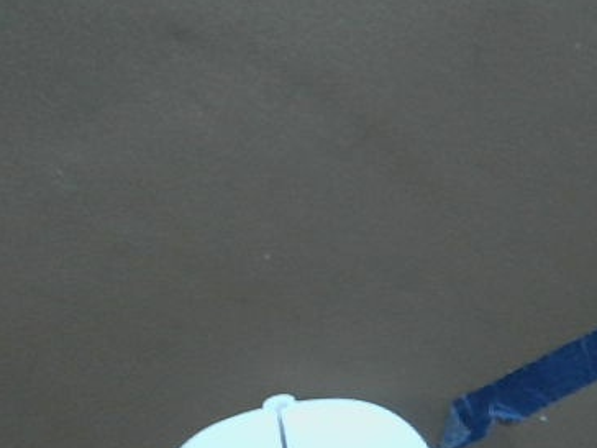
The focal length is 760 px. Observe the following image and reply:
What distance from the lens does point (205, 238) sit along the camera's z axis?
14.1 centimetres

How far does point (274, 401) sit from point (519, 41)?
79 millimetres

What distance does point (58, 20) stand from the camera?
0.436ft

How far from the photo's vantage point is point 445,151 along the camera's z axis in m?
0.140

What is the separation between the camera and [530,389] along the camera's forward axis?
0.487 ft

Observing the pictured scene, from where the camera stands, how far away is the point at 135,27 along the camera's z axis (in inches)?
5.26

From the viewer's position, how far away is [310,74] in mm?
136

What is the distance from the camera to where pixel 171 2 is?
13.3 cm

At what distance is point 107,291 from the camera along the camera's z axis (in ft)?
0.464

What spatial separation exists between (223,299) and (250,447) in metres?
0.027

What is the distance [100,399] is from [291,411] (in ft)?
0.124

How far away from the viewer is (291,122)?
0.138m

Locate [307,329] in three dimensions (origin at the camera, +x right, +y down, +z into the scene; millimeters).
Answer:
(2, 20, 145)

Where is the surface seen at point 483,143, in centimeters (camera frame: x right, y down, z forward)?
(3.4, -1.5, 14.0)

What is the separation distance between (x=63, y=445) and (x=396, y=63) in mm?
96

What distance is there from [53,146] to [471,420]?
9.4 centimetres

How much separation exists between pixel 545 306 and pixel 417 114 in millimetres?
44

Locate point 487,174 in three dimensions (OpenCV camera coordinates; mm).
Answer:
(35, -9, 141)
